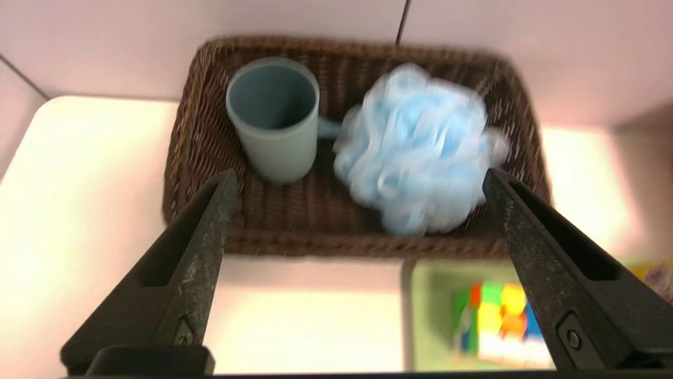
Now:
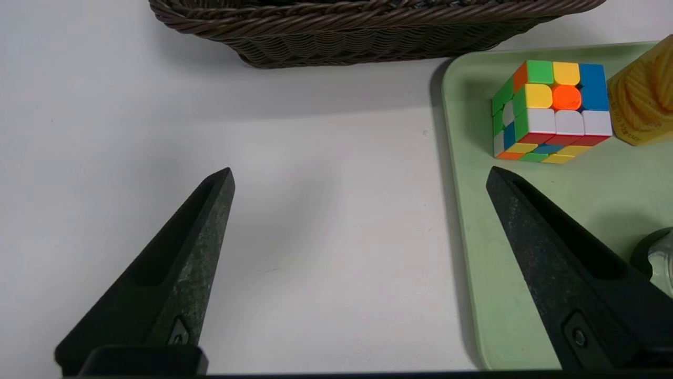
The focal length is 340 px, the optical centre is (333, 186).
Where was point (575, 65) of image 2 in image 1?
[521, 290]
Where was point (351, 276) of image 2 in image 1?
out of view
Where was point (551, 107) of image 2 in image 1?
[500, 328]
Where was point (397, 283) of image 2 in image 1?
out of view
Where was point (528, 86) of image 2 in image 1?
[481, 305]
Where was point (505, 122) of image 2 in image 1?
[462, 325]
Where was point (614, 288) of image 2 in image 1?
on the gripper
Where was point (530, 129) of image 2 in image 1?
[480, 352]
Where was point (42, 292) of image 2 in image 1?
out of view
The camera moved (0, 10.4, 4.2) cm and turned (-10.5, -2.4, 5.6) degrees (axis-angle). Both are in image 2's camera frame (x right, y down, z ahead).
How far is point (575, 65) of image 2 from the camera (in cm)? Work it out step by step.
Match in image 1: (521, 290)
Lens distortion: small
With the camera's turn undone = (521, 290) rotated by (10.5, 2.4, -5.6) degrees = (540, 208)
Parallax in y = 208 - 65 = 143 px
Pixels from centre = 208 - 186 = 22 px
Depth = (focal length * move down - pixels from centre * move ahead) / parallax = (340 * 10.4 - 22 * 4.2) / 143 = (3536 - 92.4) / 143 = 3443.6 / 143 = 24.1 cm
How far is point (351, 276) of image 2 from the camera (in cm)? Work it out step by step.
Match in image 1: out of view, so can't triangulate
Depth by eye ≈ 26.2 cm
